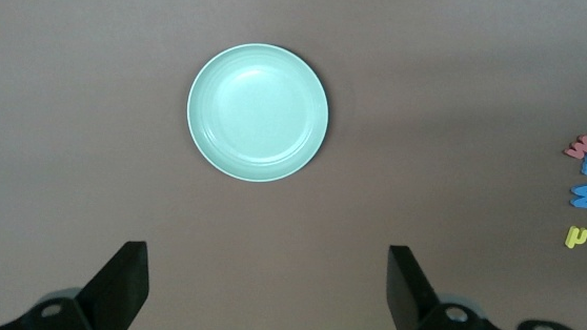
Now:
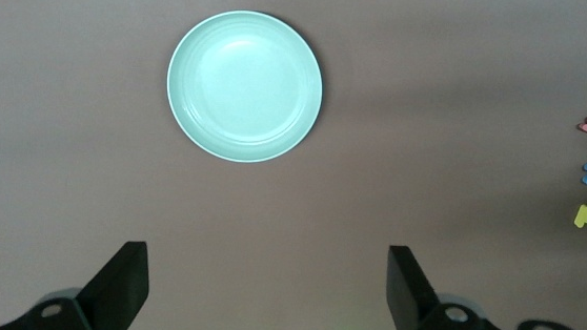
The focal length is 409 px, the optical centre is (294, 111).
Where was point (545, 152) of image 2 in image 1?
[534, 176]
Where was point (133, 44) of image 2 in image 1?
[157, 72]
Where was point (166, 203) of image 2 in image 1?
[180, 221]
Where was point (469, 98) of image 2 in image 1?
[462, 124]
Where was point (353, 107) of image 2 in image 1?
[356, 132]
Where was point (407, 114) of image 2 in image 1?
[406, 138]
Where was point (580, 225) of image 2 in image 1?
[570, 245]
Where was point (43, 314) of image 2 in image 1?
on the gripper
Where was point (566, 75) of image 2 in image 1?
[550, 103]
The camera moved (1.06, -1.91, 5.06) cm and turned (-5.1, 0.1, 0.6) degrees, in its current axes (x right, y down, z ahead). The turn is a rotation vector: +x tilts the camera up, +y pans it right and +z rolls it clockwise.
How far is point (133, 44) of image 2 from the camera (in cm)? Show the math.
Same point in image 1: (157, 72)
Lens distortion: small
Without the rotation = (157, 72) rotated by (5.1, -0.1, -0.6) degrees = (154, 36)
Shift in x = 154 - 133 = 21 px
Pixels from centre = 154 - 294 = -140 px
Depth = (focal length · move right - pixels from centre · move ahead) / shift = (409 · 1.06 - (-140) · 5.06) / 21 = (433.54 - (-708.4)) / 21 = 1141.94 / 21 = 54.4 cm
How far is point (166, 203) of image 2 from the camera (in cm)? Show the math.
Same point in image 1: (180, 221)
Lens distortion: small
Without the rotation = (180, 221) rotated by (5.1, -0.1, -0.6) degrees = (182, 184)
Shift in y = 184 - 203 = -19 px
Pixels from centre = 184 - 111 = 73 px
Depth = (focal length · move down - pixels from centre · move ahead) / shift = (409 · (-1.91) - 73 · 5.06) / (-19) = (-781.19 - 369.38) / (-19) = -1150.57 / (-19) = 60.6 cm
